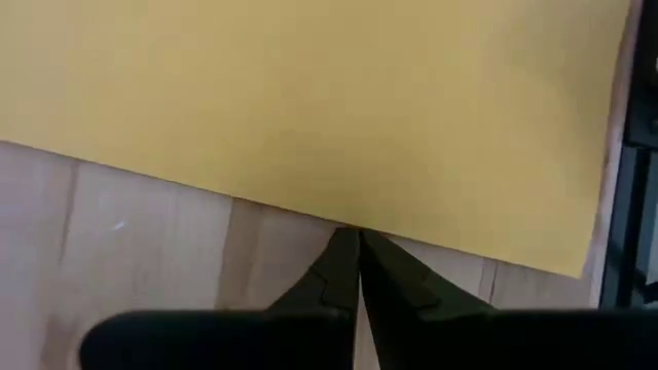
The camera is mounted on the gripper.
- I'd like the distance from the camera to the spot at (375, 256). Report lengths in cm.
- Its depth is about 8.4 centimeters.
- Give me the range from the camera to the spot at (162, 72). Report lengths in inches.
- Roughly 3.4 inches.
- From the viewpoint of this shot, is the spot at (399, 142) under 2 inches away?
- No.
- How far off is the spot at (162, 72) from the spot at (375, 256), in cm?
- They're about 7.3 centimeters apart.
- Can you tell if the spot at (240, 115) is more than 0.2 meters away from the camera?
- No.
